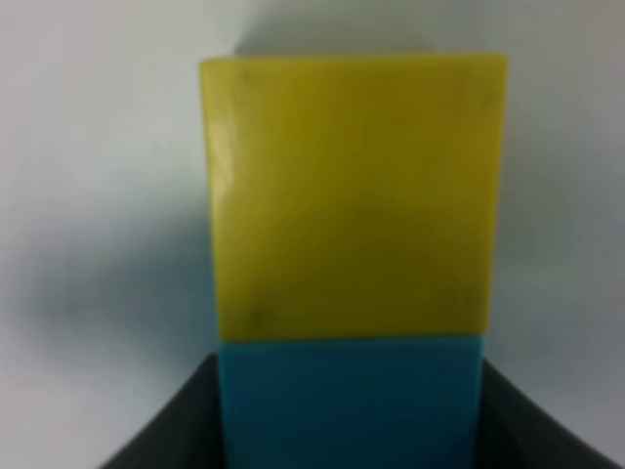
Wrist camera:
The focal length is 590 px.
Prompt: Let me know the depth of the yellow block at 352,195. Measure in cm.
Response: 8.7

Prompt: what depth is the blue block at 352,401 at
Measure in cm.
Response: 9.6

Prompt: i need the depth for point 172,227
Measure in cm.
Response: 11.9

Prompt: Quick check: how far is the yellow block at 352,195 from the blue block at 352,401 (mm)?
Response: 34

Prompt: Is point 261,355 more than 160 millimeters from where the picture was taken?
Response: Nope.

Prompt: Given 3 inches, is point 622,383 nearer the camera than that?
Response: Nope.

